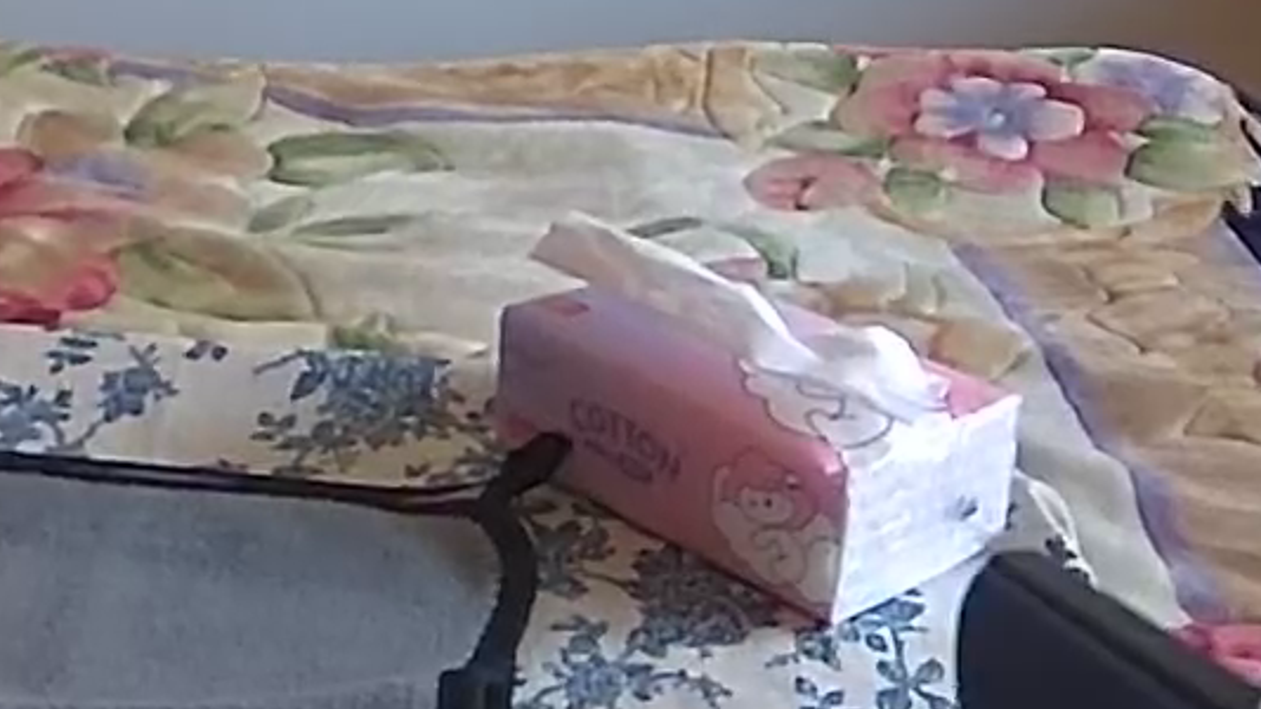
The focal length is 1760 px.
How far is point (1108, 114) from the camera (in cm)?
101.5
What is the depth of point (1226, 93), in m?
1.027
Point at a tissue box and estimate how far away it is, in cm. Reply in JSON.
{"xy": [832, 502], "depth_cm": 48.5}
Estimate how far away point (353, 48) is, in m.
1.869
